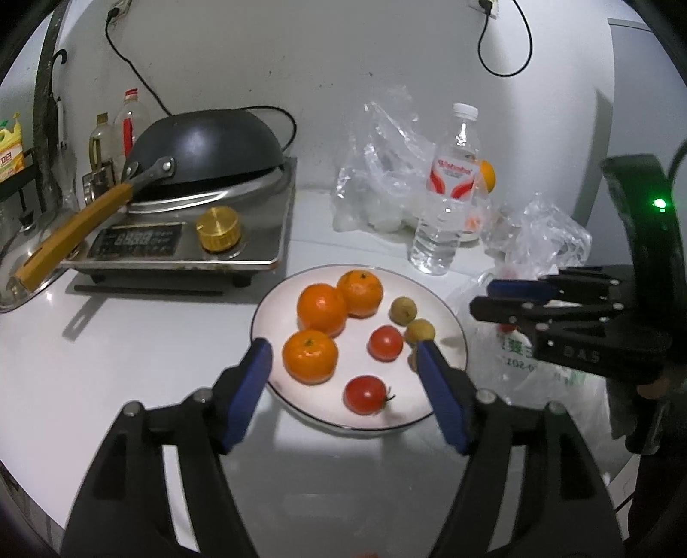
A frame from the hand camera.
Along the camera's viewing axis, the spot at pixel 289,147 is 0.55 m out.
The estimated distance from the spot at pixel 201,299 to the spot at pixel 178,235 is 0.07 m.
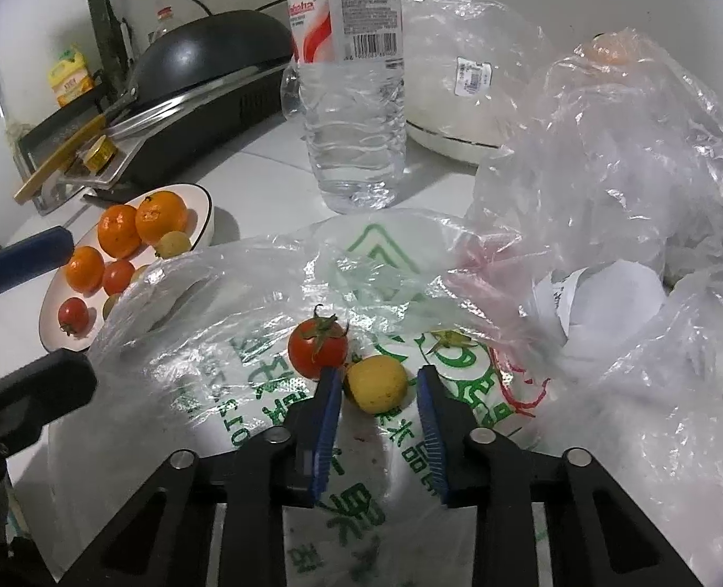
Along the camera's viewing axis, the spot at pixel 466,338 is 0.15 m out.
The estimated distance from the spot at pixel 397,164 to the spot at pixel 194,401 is 0.19 m.
